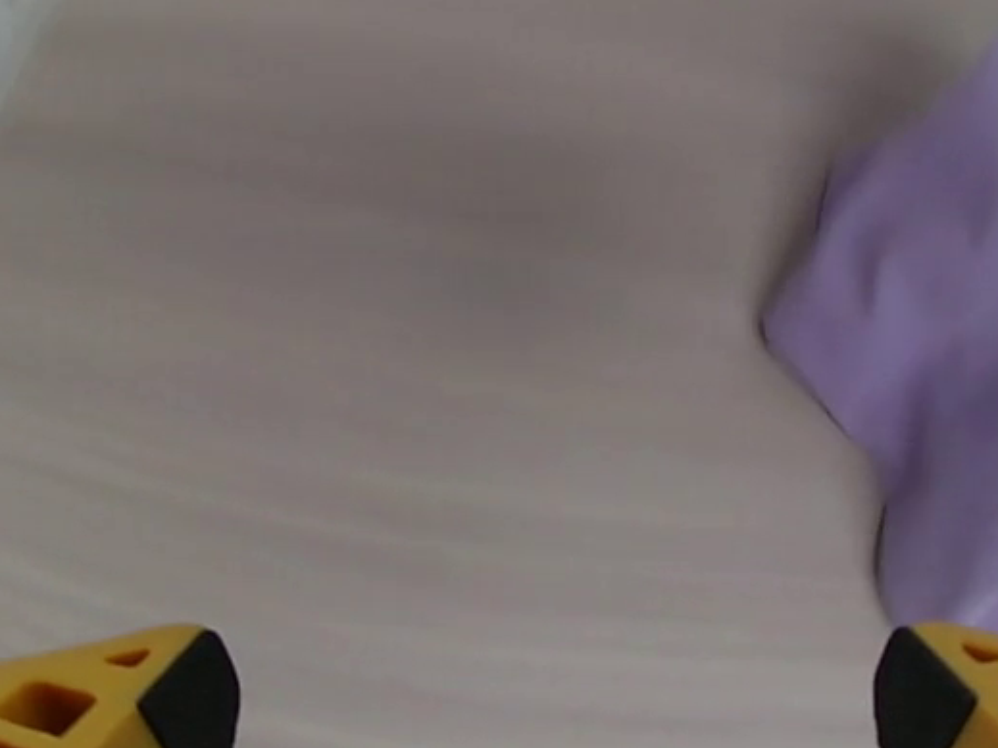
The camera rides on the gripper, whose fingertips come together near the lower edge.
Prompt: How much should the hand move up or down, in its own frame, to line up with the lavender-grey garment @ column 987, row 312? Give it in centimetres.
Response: down 6.4 cm

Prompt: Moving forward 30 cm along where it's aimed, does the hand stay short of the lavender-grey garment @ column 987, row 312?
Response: no

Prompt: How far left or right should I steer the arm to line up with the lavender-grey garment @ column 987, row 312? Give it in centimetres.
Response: right 20.0 cm

